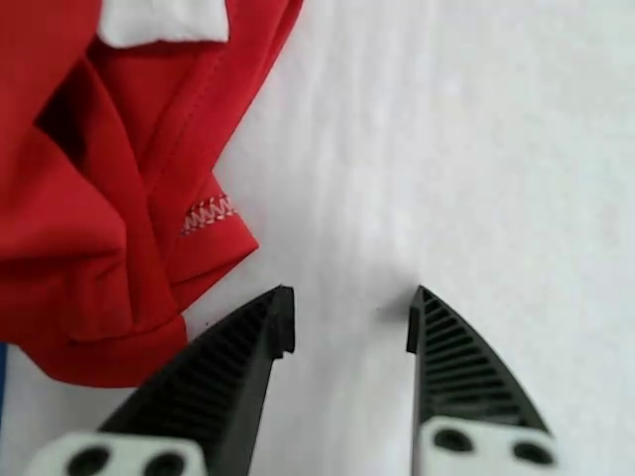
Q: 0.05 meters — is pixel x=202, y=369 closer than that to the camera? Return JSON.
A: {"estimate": false}
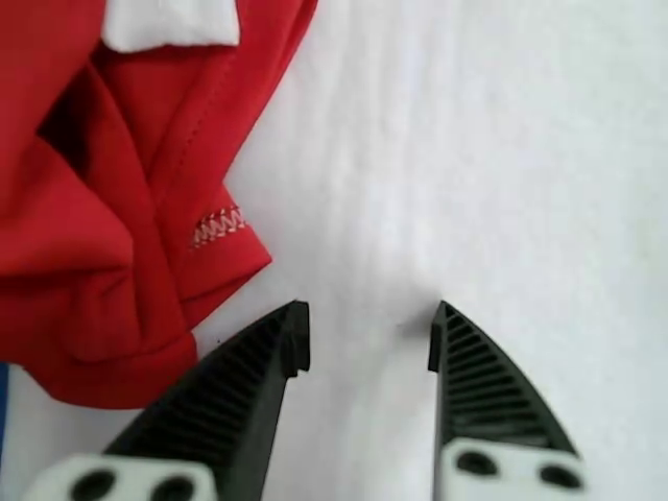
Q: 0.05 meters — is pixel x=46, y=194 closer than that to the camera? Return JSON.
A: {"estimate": false}
